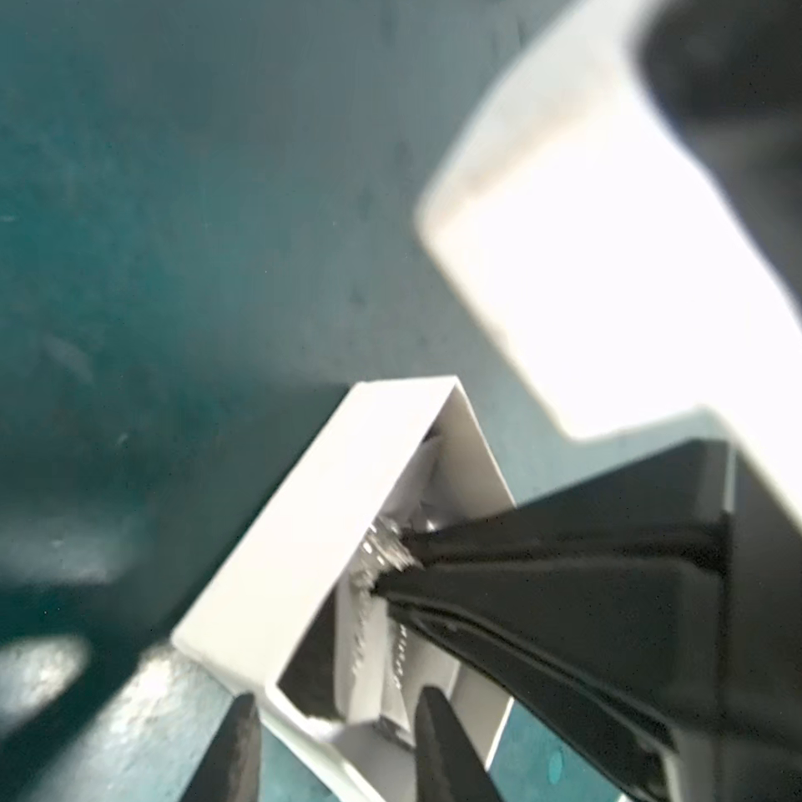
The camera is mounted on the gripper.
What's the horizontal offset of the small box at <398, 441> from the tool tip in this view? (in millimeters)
13 millimetres right

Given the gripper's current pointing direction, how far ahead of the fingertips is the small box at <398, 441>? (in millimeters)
roughly 44 millimetres

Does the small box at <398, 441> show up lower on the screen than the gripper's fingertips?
no

